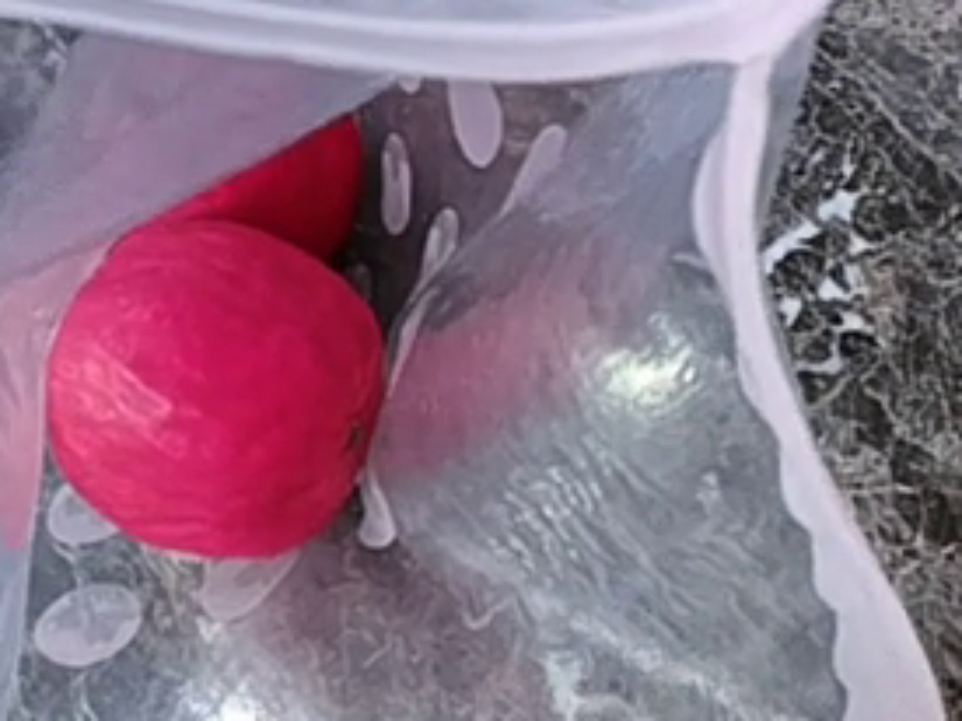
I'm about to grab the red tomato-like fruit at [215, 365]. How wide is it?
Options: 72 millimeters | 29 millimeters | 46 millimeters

72 millimeters

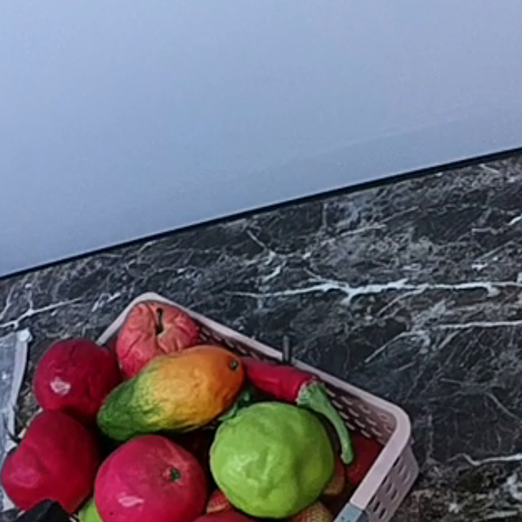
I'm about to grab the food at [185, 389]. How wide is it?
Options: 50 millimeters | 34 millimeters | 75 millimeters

50 millimeters

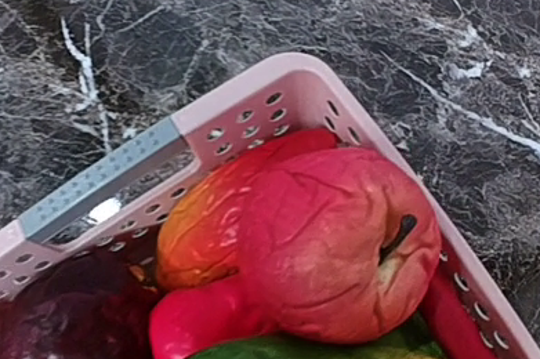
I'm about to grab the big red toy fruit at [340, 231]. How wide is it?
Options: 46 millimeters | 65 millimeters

65 millimeters

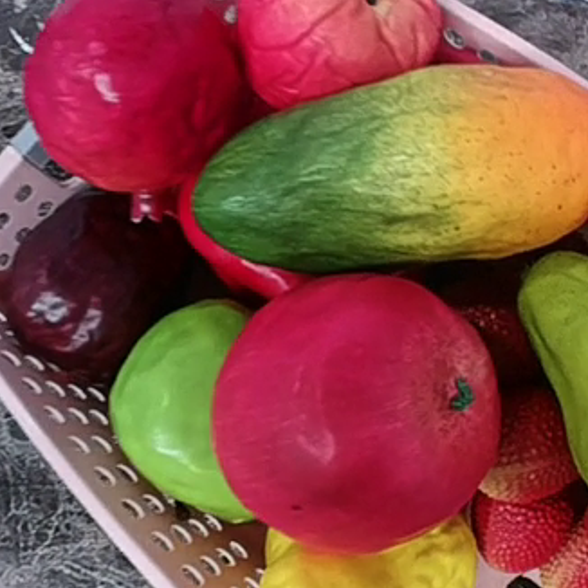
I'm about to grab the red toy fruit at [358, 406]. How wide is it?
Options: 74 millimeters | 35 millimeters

74 millimeters

